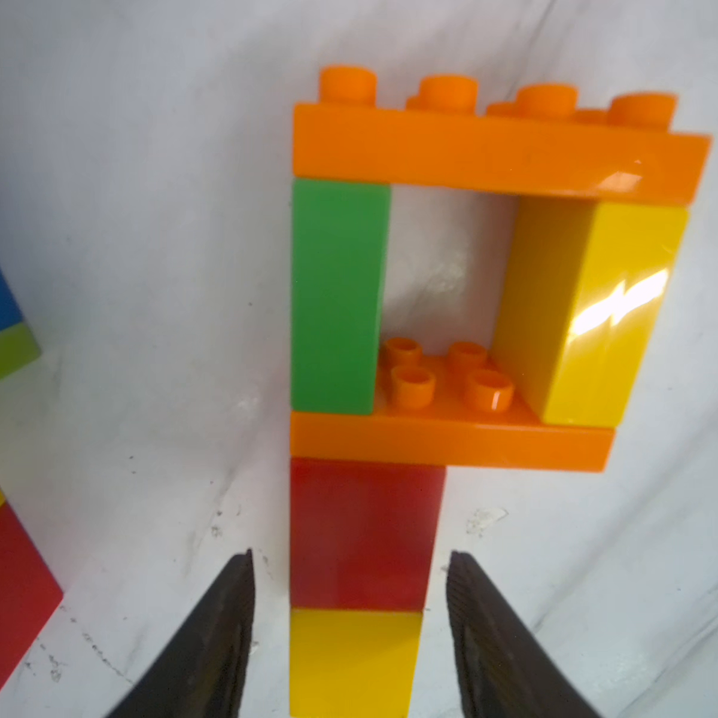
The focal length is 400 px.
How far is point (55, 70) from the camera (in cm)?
8.1
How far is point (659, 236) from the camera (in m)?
0.07
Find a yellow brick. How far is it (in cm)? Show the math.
Pixel: (352, 649)
Edge pixels: (290, 663), (414, 666)
Size in the image = √((414 − 290)² + (666 − 663)²) = 124 px
Physical size ≈ 3.1 cm
Distance = focal length × physical size / size in the image = 400 × 3.1 / 124 = 10.0 cm
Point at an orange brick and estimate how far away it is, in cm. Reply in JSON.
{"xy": [448, 432], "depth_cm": 7.9}
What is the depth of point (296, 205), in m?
0.06
